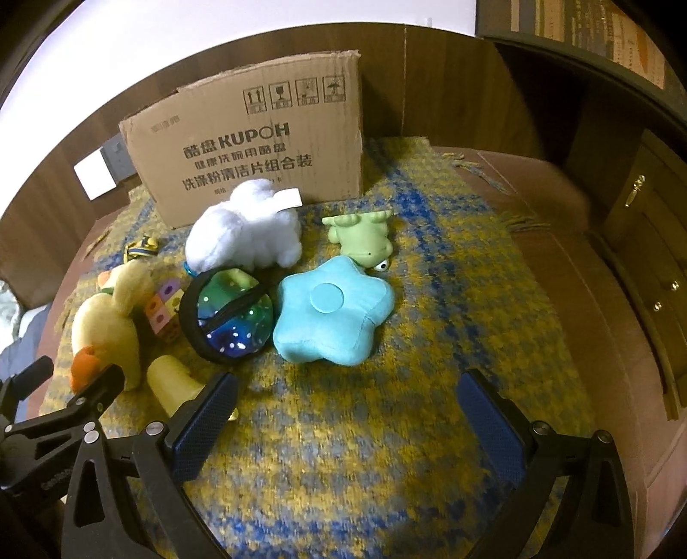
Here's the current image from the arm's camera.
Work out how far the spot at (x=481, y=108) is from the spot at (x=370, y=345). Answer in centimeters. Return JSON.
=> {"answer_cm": 42.7}
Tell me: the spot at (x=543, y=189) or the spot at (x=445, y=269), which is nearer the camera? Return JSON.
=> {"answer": "spot at (x=445, y=269)"}
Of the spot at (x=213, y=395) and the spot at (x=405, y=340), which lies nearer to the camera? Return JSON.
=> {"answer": "spot at (x=213, y=395)"}
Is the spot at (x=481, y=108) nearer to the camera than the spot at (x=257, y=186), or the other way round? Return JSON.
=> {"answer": "spot at (x=257, y=186)"}
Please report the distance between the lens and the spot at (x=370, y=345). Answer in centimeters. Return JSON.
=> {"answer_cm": 15.1}
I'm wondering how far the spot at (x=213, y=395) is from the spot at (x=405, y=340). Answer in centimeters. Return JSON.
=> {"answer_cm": 12.2}
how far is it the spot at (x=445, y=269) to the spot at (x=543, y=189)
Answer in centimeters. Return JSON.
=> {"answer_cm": 29.6}
